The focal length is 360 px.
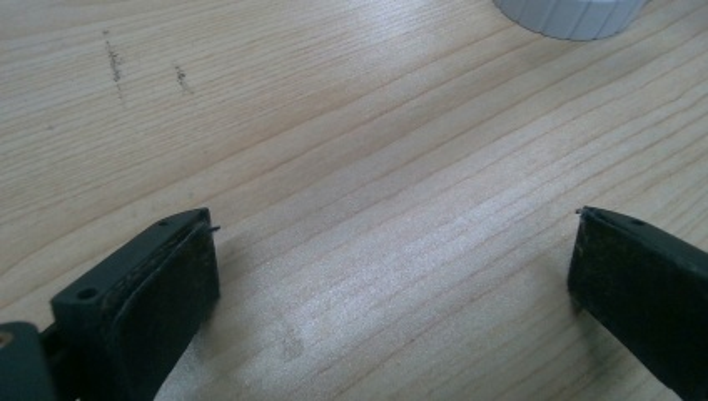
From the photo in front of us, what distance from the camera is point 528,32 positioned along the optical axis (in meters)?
0.139

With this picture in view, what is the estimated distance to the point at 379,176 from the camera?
0.111m

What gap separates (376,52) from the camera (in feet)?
0.442

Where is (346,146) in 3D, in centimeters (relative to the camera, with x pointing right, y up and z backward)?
(-0.3, 1.7, -11.6)

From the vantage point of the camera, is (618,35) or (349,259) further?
(618,35)

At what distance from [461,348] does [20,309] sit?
0.375ft

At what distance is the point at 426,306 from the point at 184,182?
0.080 m

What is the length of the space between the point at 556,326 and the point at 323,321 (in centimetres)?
5.9

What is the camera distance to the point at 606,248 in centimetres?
7.3

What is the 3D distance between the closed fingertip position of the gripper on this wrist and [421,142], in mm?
29

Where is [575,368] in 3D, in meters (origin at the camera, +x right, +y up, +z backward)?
(0.053, -0.040, -0.086)

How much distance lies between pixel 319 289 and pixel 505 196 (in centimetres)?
6.0

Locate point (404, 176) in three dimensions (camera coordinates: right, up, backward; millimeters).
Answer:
(15, 7, -111)

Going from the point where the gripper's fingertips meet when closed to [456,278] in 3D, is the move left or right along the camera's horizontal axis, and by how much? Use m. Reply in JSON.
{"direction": "right", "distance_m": 0.018}

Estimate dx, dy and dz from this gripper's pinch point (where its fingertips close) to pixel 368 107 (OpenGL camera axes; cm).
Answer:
(-0.5, 3.9, -1.0)

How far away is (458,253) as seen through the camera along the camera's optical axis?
0.100m

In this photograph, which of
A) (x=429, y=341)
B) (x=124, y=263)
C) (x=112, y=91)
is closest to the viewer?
(x=124, y=263)

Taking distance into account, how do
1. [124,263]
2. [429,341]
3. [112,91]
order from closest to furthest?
1. [124,263]
2. [429,341]
3. [112,91]

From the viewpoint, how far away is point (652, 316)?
0.214ft

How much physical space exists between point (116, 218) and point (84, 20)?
9.5 cm

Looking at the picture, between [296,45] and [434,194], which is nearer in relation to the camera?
[434,194]

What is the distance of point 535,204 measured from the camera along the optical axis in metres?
0.106

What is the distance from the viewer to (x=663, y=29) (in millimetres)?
138

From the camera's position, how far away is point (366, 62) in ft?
0.434

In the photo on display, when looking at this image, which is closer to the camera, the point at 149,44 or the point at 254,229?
the point at 254,229

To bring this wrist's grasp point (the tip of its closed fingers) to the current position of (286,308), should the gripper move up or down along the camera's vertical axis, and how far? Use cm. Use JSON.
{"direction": "down", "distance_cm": 2.0}

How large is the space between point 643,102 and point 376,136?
0.092 metres
